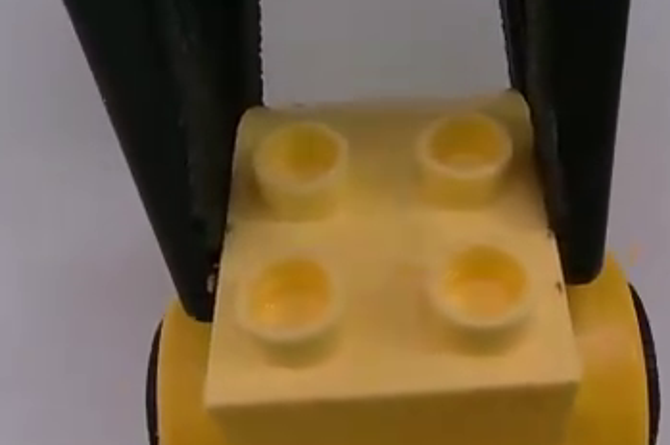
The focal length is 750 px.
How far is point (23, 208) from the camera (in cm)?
13.8
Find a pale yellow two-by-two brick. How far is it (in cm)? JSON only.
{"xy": [392, 240], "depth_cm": 7.3}
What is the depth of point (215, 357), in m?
0.07
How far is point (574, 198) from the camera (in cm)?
7.0
